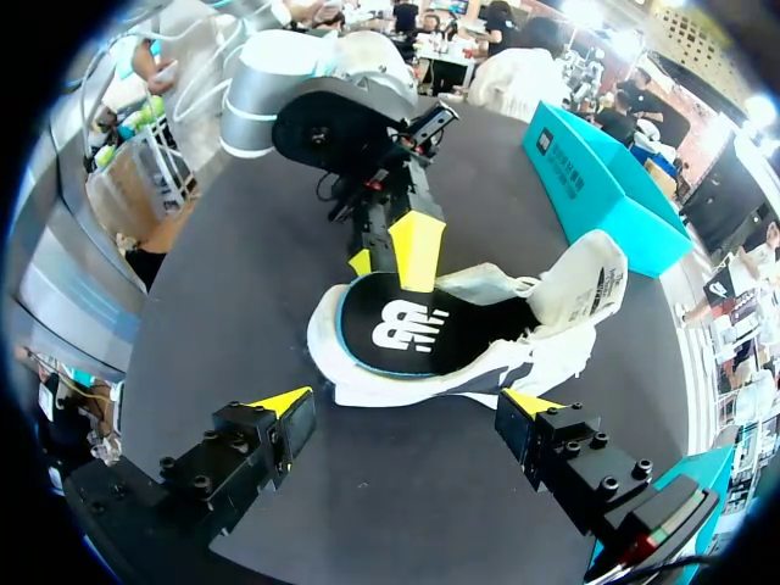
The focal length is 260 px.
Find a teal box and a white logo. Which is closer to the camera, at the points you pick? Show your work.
Teal box: at (600, 188), depth ≈ 27.4 cm
White logo: at (407, 323), depth ≈ 16.3 cm
Depths: 16.3 < 27.4
Answer: white logo
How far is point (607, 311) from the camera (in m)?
0.107
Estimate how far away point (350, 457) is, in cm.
19.7
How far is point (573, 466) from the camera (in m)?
0.046
